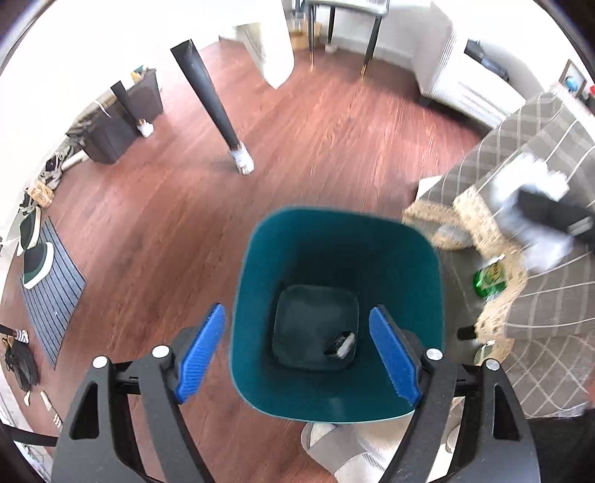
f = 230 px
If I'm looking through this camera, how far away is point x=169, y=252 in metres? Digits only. 0.526
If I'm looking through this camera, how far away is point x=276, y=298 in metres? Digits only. 0.466
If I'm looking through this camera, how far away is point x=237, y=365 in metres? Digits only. 0.197
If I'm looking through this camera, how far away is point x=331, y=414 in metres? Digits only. 0.186
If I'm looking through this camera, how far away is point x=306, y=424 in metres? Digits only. 0.382
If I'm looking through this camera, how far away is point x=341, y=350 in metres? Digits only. 0.382
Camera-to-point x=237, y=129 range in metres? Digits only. 0.709
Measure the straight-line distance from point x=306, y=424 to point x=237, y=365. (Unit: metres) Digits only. 0.335
